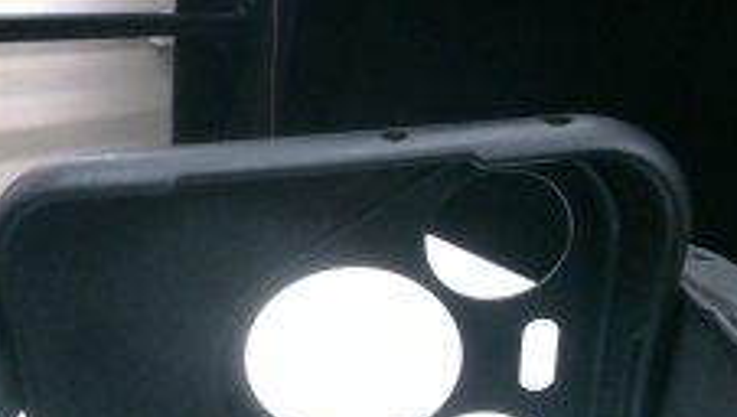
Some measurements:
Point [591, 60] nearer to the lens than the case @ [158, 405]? No.
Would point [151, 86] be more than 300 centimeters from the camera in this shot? No.
